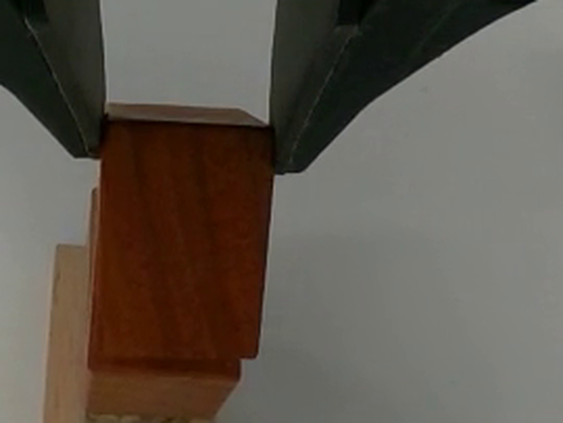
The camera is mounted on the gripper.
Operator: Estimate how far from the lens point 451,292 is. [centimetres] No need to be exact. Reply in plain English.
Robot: I'd say 30 cm.
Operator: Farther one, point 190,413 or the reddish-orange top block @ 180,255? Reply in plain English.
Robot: It's point 190,413.
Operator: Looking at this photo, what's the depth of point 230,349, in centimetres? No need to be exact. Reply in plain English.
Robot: 15 cm.
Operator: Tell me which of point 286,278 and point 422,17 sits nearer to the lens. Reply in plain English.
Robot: Point 422,17 is nearer.
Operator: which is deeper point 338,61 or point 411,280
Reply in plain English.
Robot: Point 411,280 is deeper.
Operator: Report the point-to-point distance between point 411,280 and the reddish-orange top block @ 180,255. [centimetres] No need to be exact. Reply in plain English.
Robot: Estimated: 17 cm.
